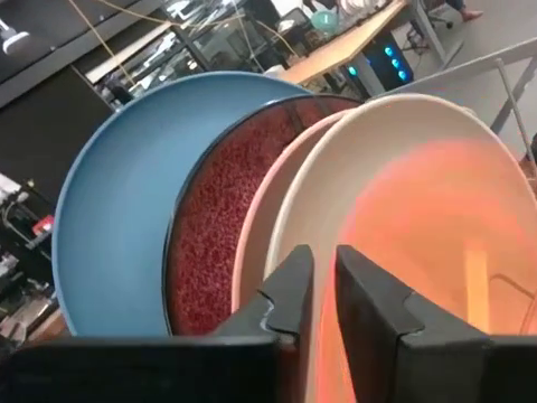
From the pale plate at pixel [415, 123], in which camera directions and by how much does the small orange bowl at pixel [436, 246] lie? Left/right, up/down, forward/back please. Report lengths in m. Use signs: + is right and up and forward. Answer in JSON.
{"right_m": 0.008, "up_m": -0.056, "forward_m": -0.004}
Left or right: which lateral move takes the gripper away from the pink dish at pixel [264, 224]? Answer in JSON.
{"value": "right"}
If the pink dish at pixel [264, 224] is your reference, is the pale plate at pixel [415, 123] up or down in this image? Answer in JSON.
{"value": "up"}
